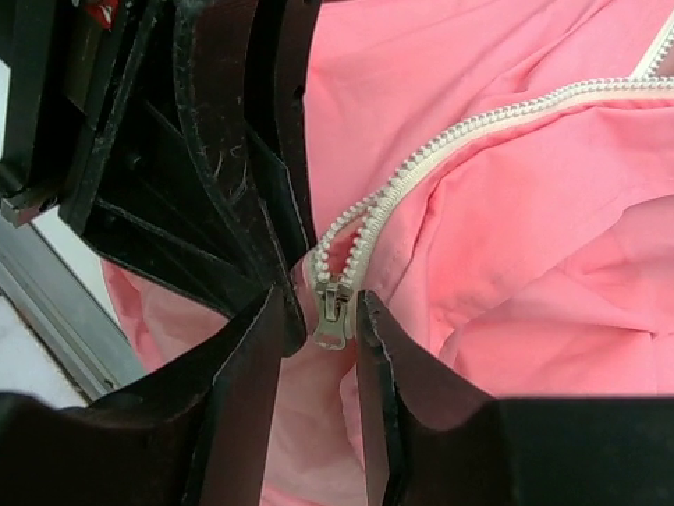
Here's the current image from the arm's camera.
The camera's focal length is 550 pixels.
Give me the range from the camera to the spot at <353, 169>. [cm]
27 cm.
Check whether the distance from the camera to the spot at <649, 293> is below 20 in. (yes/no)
Yes.
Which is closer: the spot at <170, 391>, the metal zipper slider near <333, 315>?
The spot at <170, 391>.
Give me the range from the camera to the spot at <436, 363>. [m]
0.10 m.
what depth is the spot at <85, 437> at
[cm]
4 cm.
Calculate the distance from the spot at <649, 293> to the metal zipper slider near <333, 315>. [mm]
163 mm.
